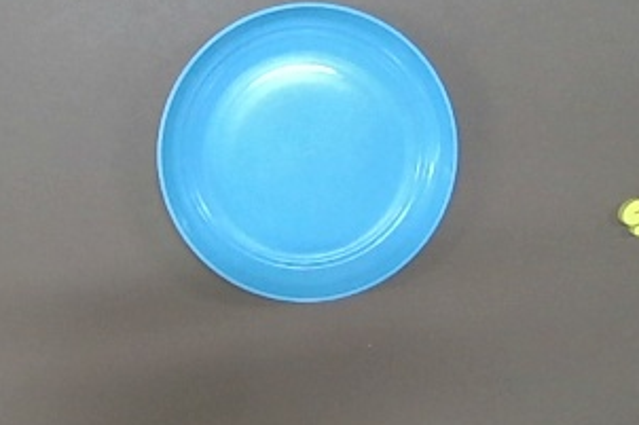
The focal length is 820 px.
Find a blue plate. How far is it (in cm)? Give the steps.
Pixel: (307, 130)
Opposite edges: (157, 153), (458, 153)
Size in the image = 458 - 157 = 301 px
Physical size ≈ 19.8 cm
Depth = focal length * physical size / size in the image = 820 * 19.8 / 301 = 53.9 cm
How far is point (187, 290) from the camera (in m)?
0.576
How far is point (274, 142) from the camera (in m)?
0.558
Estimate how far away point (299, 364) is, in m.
0.583
